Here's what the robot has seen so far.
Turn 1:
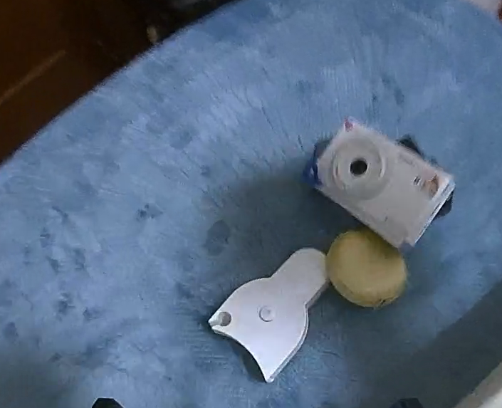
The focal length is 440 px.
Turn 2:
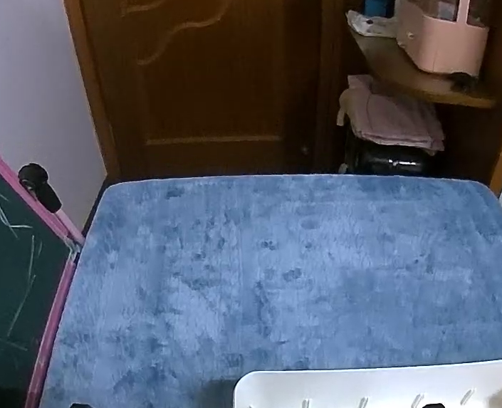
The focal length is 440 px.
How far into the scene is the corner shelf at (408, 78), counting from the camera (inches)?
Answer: It's about 37.3 inches away.
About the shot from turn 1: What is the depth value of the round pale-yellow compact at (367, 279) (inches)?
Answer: Somewhere near 9.9 inches.
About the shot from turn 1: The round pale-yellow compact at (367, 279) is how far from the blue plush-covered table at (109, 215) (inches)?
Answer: approx 7.8 inches
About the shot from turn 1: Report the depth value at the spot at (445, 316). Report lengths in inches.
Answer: About 10.0 inches from the camera.
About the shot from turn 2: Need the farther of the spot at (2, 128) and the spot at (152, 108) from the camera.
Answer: The spot at (152, 108) is further.
